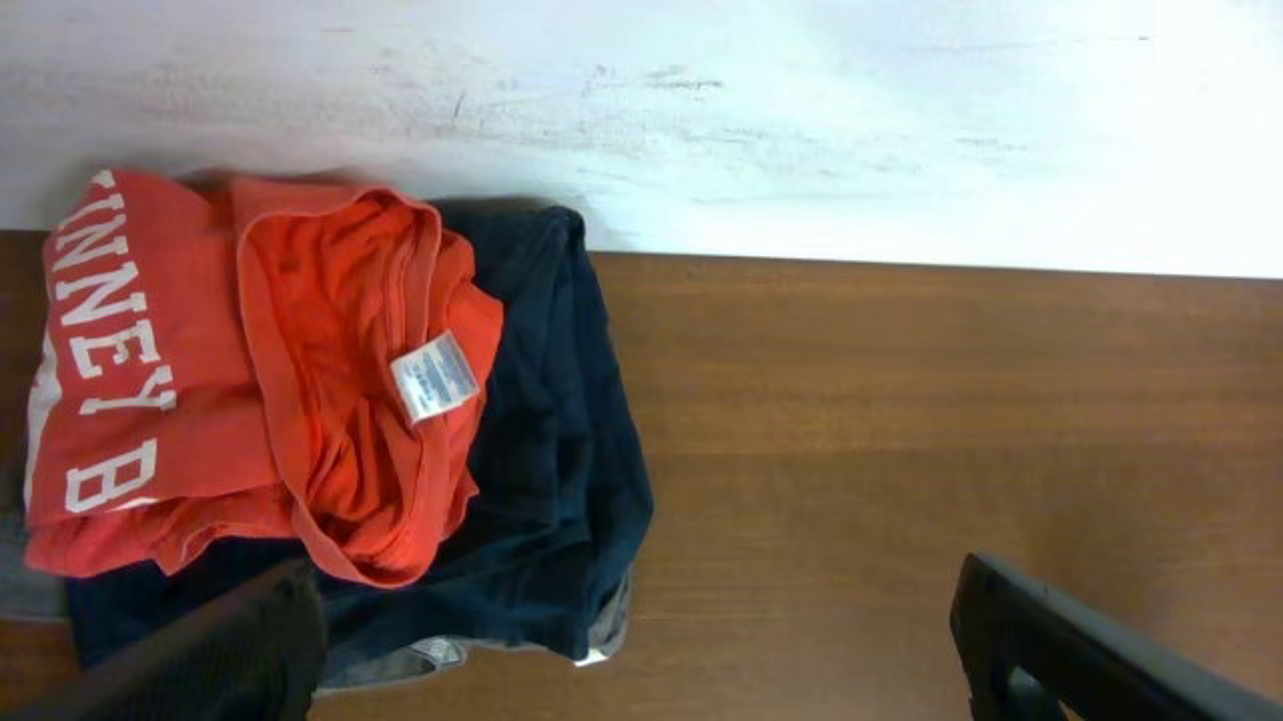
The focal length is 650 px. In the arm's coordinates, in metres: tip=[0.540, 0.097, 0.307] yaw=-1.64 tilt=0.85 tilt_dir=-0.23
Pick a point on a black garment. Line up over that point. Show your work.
Black garment: pixel (524, 577)
Where the gripper would land: (550, 609)
Offset right in the image ≈ -0.014 m
Offset up in the image ≈ 0.015 m
Image right, in the arm's axes = (cos(yaw), sin(yaw)) = (cos(-1.64), sin(-1.64)) = (-0.069, -0.998)
Image up, in the arm's axes = (-sin(yaw), cos(yaw)) = (0.998, -0.069)
Move = offset right · image right + offset up · image up = -0.014 · (-0.069, -0.998) + 0.015 · (0.998, -0.069) = (0.016, 0.013) m
New position = tip + move = (0.540, 0.097) + (0.016, 0.013) = (0.556, 0.110) m
Length of the move = √(0.016² + 0.013²) = 0.021 m
Lined up before the move (within 0.02 m)? 0.021 ≥ 0.02, so no
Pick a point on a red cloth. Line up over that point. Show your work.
Red cloth: pixel (243, 297)
Where the gripper would land: (550, 609)
Offset right in the image ≈ -0.150 m
Offset up in the image ≈ 0.132 m
Image right, in the arm's axes = (cos(yaw), sin(yaw)) = (cos(-1.64), sin(-1.64)) = (-0.069, -0.998)
Image up, in the arm's axes = (-sin(yaw), cos(yaw)) = (0.998, -0.069)
Move = offset right · image right + offset up · image up = -0.150 · (-0.069, -0.998) + 0.132 · (0.998, -0.069) = (0.142, 0.141) m
New position = tip + move = (0.540, 0.097) + (0.142, 0.141) = (0.682, 0.238) m
Length of the move = √(0.142² + 0.141²) = 0.200 m
Lined up before the move (within 0.02 m)? 0.200 ≥ 0.02, so no
